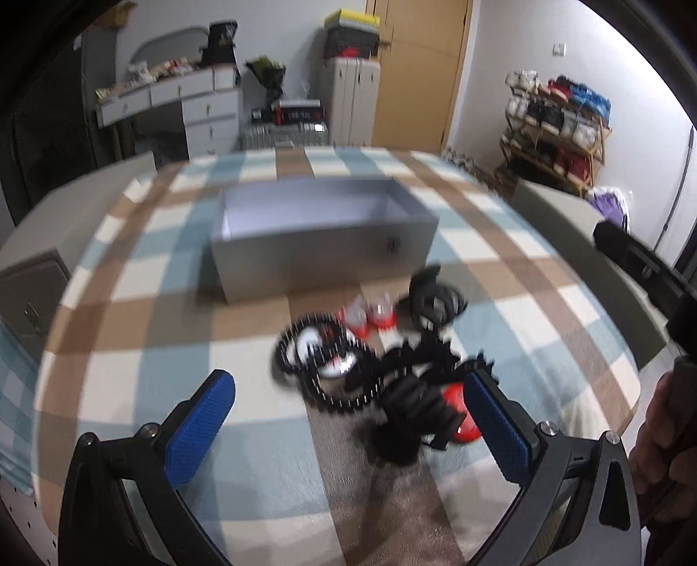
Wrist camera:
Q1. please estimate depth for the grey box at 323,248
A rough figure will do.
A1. 19 cm

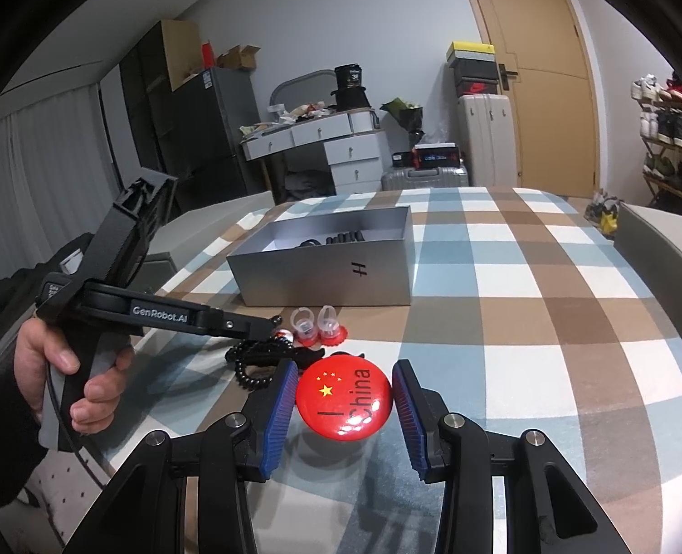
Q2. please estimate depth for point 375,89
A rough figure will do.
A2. 171 cm

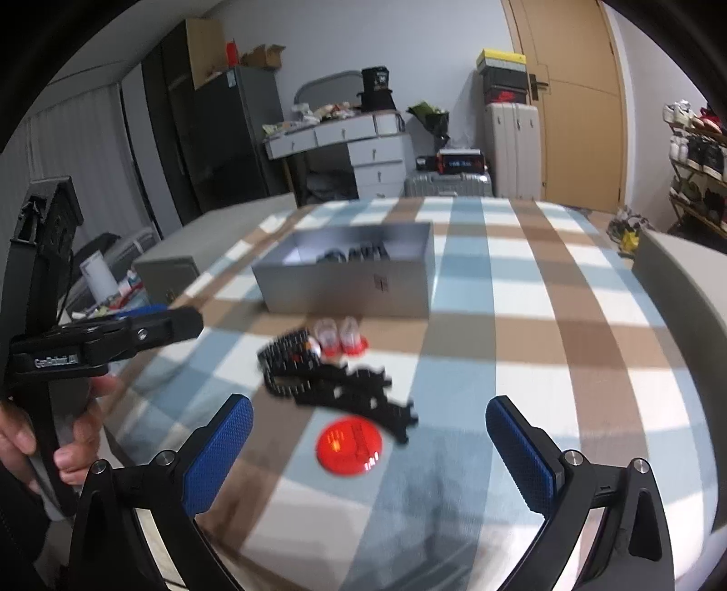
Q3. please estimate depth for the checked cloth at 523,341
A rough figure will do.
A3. 21 cm

